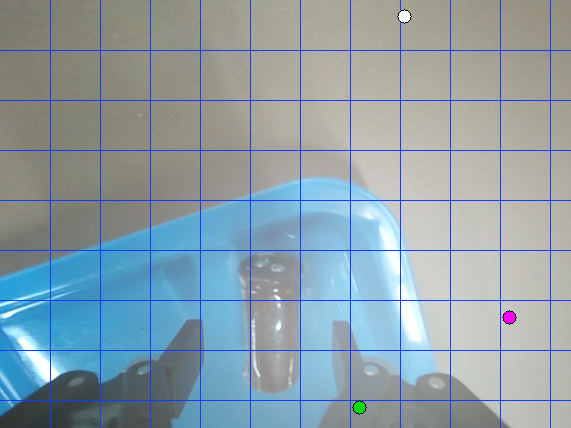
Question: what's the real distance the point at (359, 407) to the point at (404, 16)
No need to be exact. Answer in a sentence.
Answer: The estimated distance from the point at (404, 16) to the point at (359, 407) is 15 centimeters.

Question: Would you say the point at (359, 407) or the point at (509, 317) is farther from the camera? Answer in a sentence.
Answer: Checking the point at (359, 407) against the point at (509, 317), the farther from the camera turns out to be the point at (509, 317).

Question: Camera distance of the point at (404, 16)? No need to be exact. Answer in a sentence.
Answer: The photo places the point at (404, 16) at a depth of 14 centimeters.

